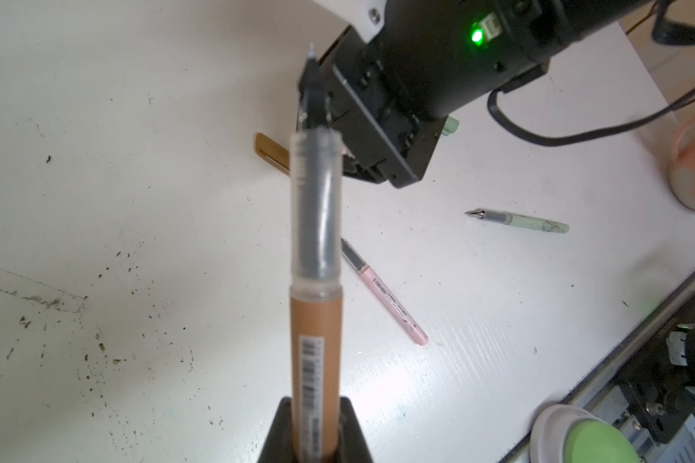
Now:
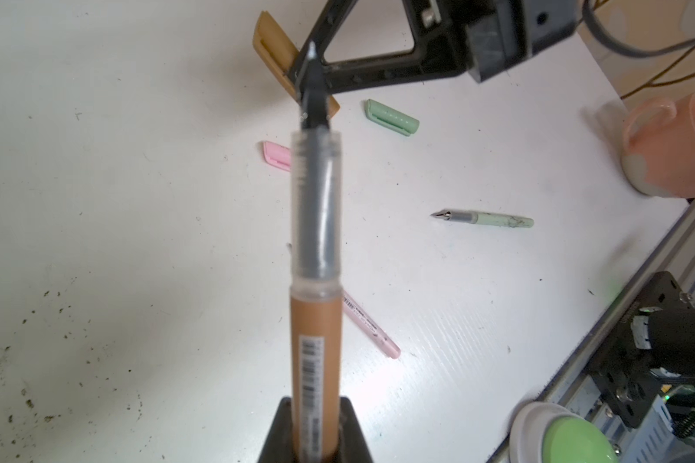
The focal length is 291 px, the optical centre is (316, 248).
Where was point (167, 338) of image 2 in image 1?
[217, 303]
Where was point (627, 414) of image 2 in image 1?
[657, 428]
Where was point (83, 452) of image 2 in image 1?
[142, 394]
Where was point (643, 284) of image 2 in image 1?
[683, 301]
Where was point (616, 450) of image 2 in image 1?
[642, 462]
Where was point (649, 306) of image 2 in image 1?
[688, 323]
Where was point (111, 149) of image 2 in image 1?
[177, 132]
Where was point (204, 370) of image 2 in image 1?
[247, 335]
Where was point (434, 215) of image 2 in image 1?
[468, 213]
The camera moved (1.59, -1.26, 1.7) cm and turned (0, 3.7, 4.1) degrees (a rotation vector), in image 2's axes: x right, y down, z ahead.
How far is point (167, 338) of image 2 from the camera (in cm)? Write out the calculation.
Match in image 1: (217, 303)
Lens distortion: small
Corrected for the turn = (217, 303) rotated by (0, -3.7, -4.1) degrees = (200, 312)
Shift in x = 200 − 167 = 33 px
Pixels from centre = 200 − 316 = -116 px
Depth = (focal length × move right − pixels from centre × move ahead) ÷ shift = (291 × 1.59 − (-116) × 1.7) ÷ 33 = (462.69 − (-197.2)) ÷ 33 = 659.89 ÷ 33 = 20.0 cm
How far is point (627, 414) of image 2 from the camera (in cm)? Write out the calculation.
Match in image 1: (657, 428)
Lens distortion: small, but non-square pixels can throw off triangulation
Estimated depth ≈ 29.2 cm
